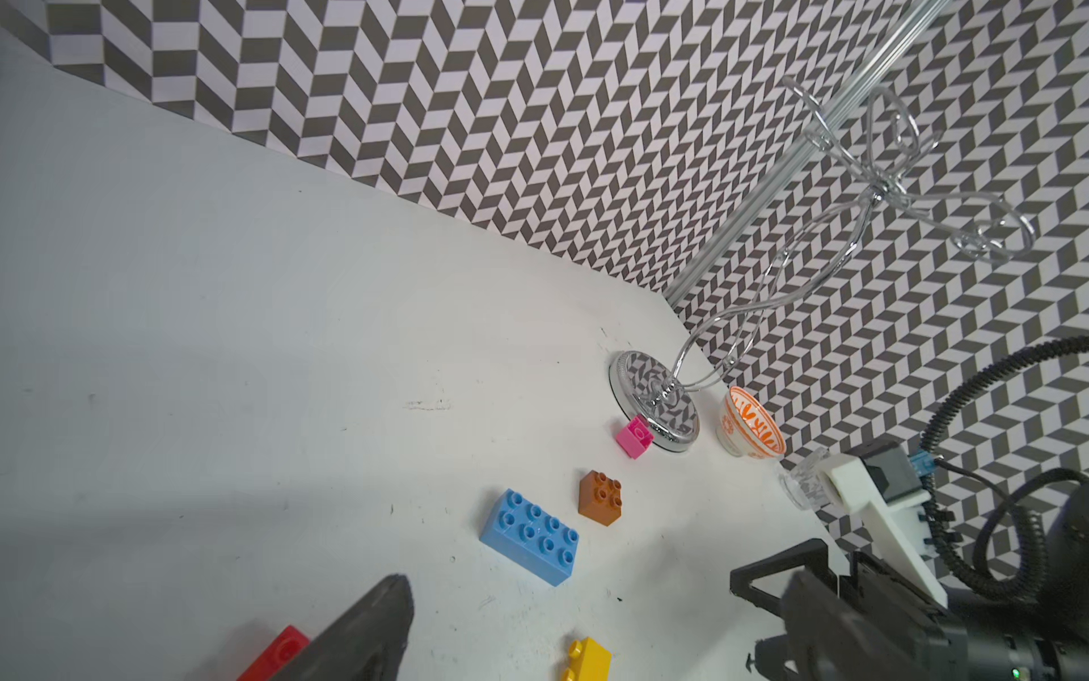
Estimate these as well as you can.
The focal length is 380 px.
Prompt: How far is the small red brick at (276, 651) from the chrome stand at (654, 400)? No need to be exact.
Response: approx. 40 centimeters

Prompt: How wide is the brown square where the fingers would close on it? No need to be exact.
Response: approx. 4 centimeters

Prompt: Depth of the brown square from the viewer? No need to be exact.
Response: approx. 32 centimeters

